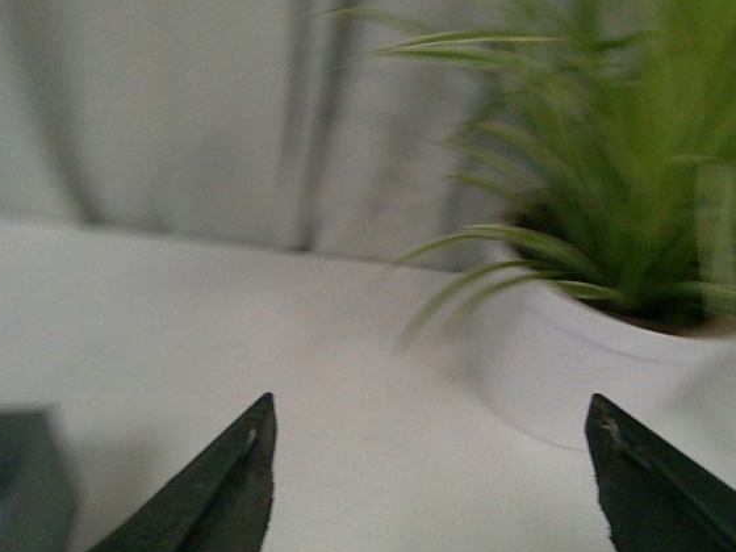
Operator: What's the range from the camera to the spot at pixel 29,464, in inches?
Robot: 8.8
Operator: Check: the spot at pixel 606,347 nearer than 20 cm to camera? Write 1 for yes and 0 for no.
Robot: 0
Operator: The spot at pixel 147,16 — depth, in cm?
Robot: 40.1
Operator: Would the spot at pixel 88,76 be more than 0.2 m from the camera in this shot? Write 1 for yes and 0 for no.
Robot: 1
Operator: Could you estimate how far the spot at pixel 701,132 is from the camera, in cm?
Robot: 27.9
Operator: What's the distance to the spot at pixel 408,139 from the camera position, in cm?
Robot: 44.8
